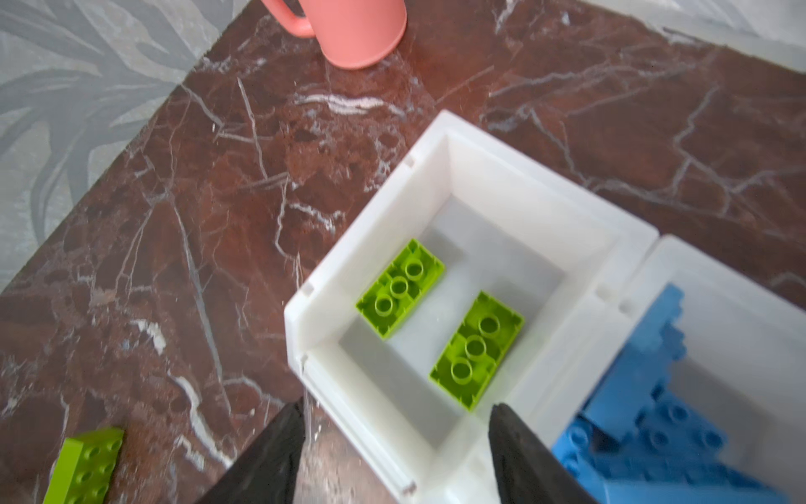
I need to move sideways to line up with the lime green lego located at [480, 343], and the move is 0.058 m to the right.
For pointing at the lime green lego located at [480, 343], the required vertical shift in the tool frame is down.
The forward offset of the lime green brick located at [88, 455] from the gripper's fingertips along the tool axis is 0.075 m.
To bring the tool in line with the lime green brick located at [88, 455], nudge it left.
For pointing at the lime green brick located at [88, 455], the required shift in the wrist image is down.
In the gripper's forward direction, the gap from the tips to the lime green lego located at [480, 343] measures 0.076 m.
